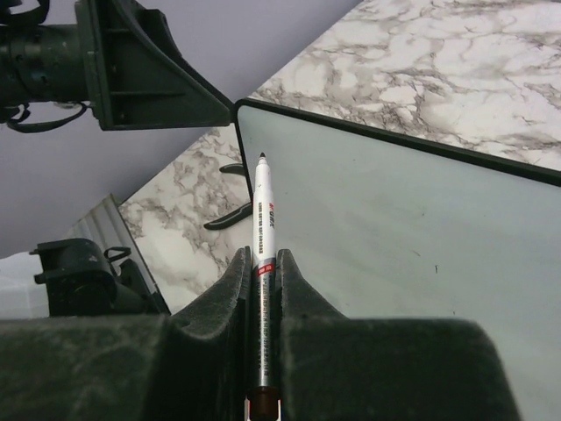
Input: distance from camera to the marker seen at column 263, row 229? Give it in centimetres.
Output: roughly 14.7 cm
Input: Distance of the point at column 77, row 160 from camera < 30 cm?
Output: no
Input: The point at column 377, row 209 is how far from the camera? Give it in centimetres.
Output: roughly 23.3 cm
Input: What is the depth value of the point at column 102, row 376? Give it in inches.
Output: roughly 1.2 in
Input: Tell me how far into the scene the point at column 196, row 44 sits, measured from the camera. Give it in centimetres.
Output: roughly 60.6 cm
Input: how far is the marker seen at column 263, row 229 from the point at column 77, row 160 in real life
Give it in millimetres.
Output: roughly 581 mm
